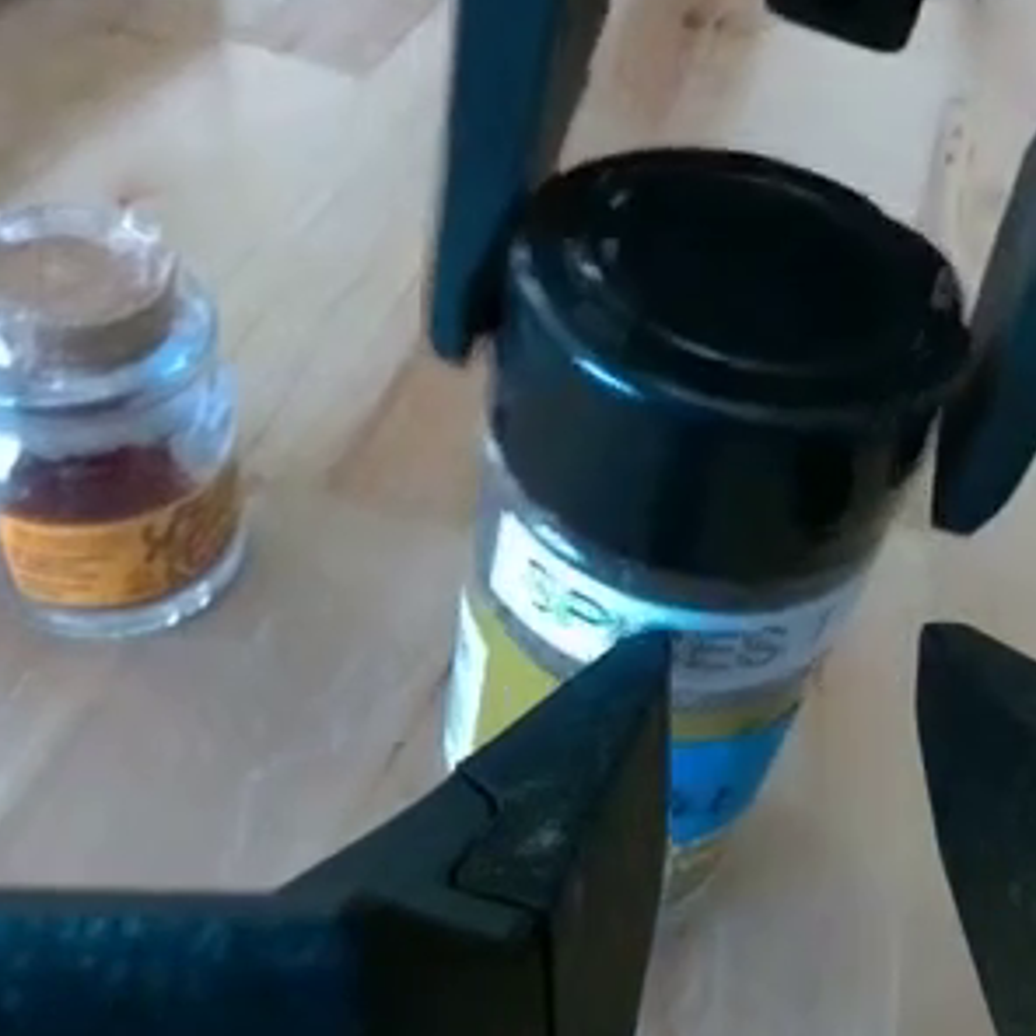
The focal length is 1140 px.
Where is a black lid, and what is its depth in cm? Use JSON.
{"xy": [729, 348], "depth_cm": 9.6}
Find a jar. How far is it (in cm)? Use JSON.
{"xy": [78, 372], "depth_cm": 15.1}
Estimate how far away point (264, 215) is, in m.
0.275
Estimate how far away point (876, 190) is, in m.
0.342
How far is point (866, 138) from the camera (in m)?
0.366
